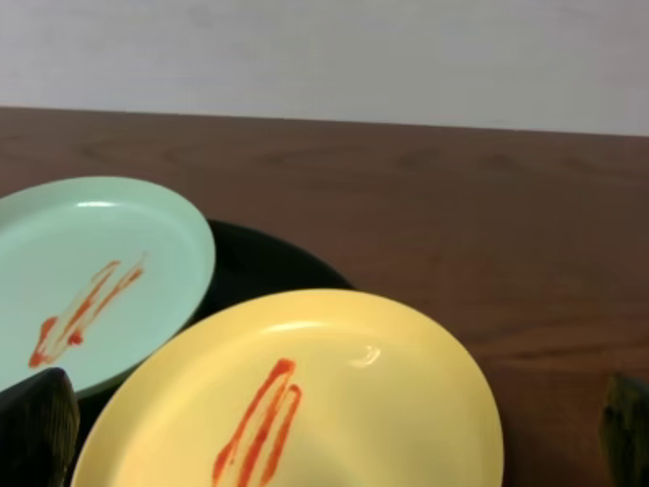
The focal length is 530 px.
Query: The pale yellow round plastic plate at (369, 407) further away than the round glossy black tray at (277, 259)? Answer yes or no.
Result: no
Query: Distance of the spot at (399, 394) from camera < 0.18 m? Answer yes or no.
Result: no
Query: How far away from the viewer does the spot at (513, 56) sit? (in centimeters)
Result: 53.8 cm
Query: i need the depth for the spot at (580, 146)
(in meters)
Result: 0.517 m
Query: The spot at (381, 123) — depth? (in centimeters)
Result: 57.0 cm
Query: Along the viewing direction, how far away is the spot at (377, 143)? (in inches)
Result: 21.0 in
